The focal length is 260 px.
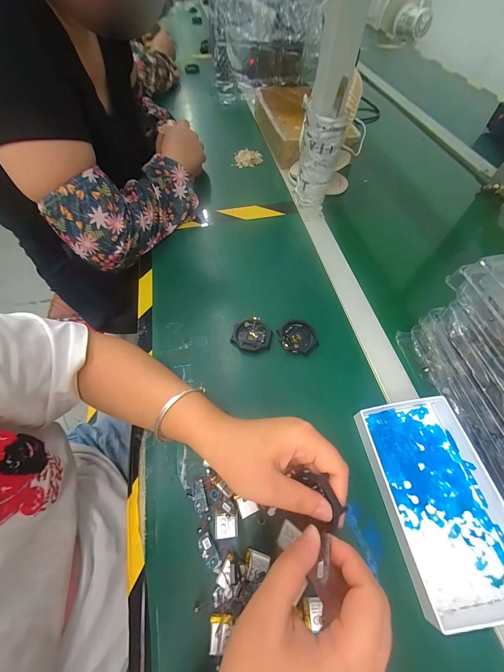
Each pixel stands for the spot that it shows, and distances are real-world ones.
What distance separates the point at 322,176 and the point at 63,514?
0.57 metres

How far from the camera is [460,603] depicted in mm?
221

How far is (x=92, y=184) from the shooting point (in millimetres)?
341

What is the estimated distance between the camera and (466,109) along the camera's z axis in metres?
0.88

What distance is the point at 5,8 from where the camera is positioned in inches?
13.45

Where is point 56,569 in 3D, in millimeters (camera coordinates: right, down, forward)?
(-181, 216, 238)

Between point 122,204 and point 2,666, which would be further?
point 122,204

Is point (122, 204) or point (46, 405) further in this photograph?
point (122, 204)

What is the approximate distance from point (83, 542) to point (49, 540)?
0.06 m

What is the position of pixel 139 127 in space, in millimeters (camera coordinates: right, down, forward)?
(-250, -461, 570)

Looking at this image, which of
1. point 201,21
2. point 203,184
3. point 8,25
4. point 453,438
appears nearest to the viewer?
point 453,438

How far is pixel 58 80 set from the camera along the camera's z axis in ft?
1.40

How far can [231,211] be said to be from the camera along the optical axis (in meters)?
0.50

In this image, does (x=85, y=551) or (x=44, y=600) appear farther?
(x=85, y=551)

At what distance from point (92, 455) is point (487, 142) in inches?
44.47

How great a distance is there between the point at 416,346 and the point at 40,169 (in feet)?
1.76

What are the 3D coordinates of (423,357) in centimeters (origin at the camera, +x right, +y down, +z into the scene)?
(22.4, 2.8, 33.5)

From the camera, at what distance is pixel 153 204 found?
16.85 inches

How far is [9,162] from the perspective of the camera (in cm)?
31.5

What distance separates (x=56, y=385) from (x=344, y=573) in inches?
10.92

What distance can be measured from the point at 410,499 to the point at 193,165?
0.65 m

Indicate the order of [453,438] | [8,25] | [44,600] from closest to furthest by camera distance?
[44,600] < [453,438] < [8,25]

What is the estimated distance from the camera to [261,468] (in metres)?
0.19
